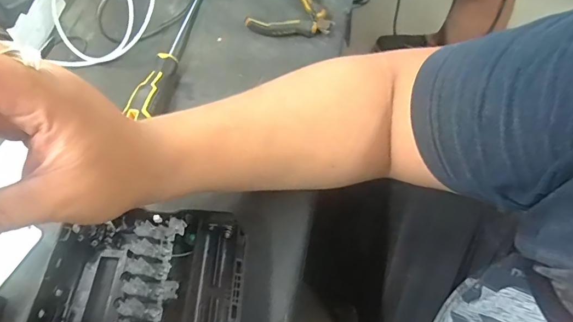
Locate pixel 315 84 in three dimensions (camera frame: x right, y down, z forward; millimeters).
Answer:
(23, -65, 341)

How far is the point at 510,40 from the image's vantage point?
282 millimetres

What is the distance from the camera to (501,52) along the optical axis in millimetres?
280

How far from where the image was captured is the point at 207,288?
1.026 ft

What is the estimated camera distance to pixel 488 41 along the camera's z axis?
29.9cm

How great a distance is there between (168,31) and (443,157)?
13.67 inches

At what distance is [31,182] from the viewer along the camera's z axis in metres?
0.18

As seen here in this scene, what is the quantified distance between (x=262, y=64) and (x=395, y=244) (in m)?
0.29

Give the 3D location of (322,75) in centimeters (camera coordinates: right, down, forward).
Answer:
(3.0, -7.4, 35.0)

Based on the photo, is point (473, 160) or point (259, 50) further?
point (259, 50)

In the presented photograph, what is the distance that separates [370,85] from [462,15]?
0.83 m

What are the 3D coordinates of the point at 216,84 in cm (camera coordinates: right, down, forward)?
(-8.0, -8.7, 44.7)

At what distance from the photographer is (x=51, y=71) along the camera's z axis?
7.07 inches

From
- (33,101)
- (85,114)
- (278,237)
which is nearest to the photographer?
(33,101)

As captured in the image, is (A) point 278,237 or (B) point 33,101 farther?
(A) point 278,237

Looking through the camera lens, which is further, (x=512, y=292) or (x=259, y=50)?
(x=259, y=50)

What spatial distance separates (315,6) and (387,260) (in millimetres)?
337

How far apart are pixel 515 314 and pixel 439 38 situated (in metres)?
1.27

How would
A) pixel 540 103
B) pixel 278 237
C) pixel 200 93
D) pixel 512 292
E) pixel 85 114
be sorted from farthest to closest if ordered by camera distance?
pixel 200 93, pixel 278 237, pixel 512 292, pixel 540 103, pixel 85 114

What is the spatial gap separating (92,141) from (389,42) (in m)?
1.39

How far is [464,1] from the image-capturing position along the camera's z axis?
101.0 cm

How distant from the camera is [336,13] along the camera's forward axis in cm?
50.2

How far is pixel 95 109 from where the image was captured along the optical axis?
194 millimetres
